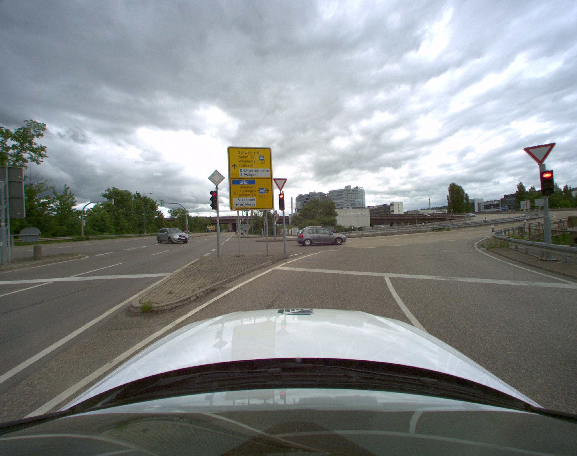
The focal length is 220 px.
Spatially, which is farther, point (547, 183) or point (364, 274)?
point (547, 183)

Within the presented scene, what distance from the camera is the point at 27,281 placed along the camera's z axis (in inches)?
257

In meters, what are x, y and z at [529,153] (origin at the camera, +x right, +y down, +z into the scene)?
(9.17, -2.80, 8.37)

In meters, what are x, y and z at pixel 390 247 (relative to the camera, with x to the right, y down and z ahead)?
(6.58, 1.39, 14.55)

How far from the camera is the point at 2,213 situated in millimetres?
9079

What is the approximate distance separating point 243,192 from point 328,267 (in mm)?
5865

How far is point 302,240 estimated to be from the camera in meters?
17.3

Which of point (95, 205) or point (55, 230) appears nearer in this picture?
point (55, 230)

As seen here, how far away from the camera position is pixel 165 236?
22888 millimetres

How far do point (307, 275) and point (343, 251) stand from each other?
6.83m

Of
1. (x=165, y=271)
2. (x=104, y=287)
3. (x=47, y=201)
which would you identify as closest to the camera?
(x=104, y=287)

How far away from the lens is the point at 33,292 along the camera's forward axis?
17.8ft

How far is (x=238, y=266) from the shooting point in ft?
25.5

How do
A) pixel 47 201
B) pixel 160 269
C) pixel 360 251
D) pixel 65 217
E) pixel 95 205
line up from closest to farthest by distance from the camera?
pixel 160 269 < pixel 360 251 < pixel 47 201 < pixel 65 217 < pixel 95 205

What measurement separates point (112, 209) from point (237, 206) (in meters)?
46.5

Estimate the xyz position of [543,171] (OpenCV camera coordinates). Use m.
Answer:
(9.22, -2.02, 7.94)

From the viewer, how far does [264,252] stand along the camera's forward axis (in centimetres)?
1414

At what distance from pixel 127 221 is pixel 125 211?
227 cm

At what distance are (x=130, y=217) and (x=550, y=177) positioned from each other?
199 feet

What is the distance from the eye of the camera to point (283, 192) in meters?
11.9

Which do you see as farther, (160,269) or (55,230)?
(55,230)

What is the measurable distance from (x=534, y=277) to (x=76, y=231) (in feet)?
162

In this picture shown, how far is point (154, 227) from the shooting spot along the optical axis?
65524mm
